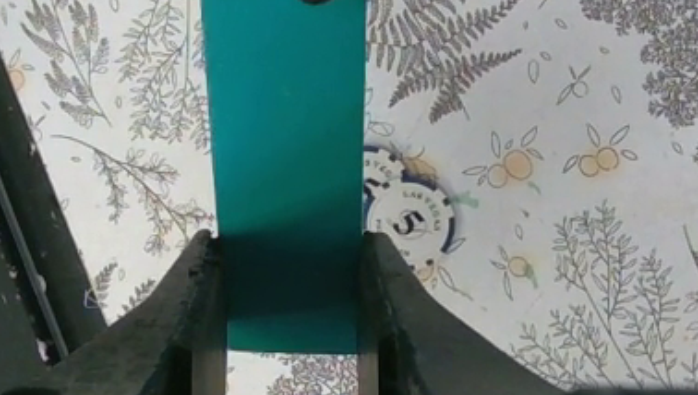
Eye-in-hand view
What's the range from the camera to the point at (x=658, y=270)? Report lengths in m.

0.340 metres.

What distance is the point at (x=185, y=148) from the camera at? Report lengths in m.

0.362 metres.

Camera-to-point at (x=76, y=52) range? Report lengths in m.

0.368 metres.

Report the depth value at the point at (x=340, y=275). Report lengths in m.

0.143 metres.

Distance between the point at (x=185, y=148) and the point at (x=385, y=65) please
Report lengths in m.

0.098 metres.

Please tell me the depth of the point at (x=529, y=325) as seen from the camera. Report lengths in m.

0.345 metres.

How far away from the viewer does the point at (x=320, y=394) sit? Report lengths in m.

0.353 metres.

